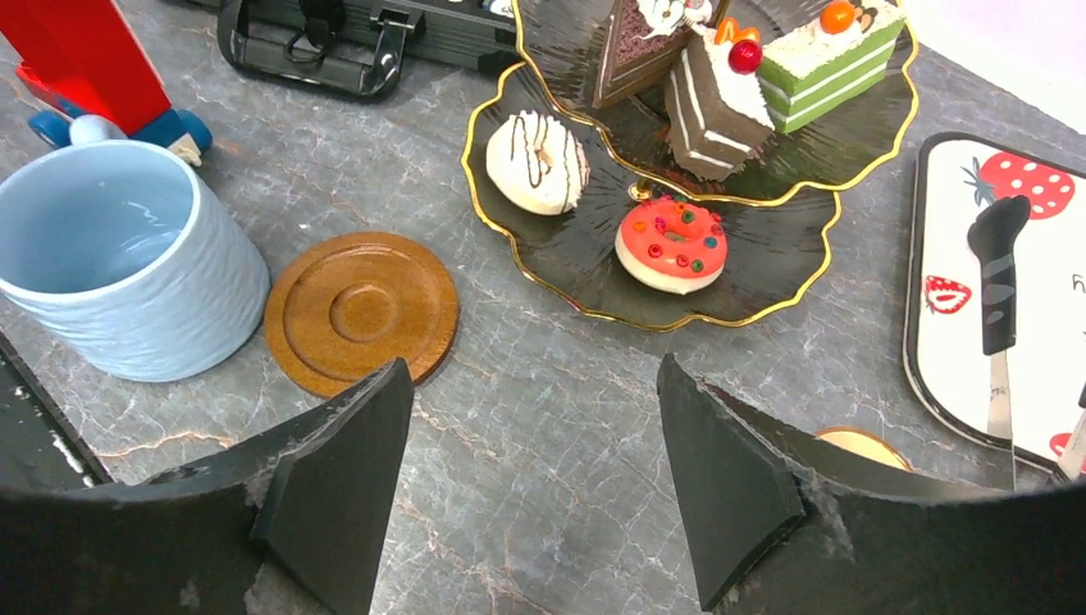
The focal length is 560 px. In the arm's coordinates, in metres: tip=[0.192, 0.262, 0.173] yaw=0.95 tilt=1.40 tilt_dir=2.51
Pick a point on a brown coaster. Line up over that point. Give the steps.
Brown coaster: pixel (364, 306)
Spot straight below the gripper: (505, 493)
Offset right in the image ≈ -0.088 m
Offset up in the image ≈ 0.102 m
Image right, in the arm's axes = (cos(yaw), sin(yaw)) = (cos(0.95), sin(0.95)) = (0.582, 0.813)
Image up, in the arm's axes = (-sin(yaw), cos(yaw)) = (-0.813, 0.582)
Move = offset right × image right + offset up × image up = -0.088 × (0.582, 0.813) + 0.102 × (-0.813, 0.582) = (-0.134, -0.012) m
New position = tip + move = (0.192, 0.262) + (-0.134, -0.012) = (0.058, 0.250) m
Distance to move = √((-0.134)² + (-0.012)²) = 0.135 m
Already lined up (within 0.02 m)? 0.135 ≥ 0.02, so no
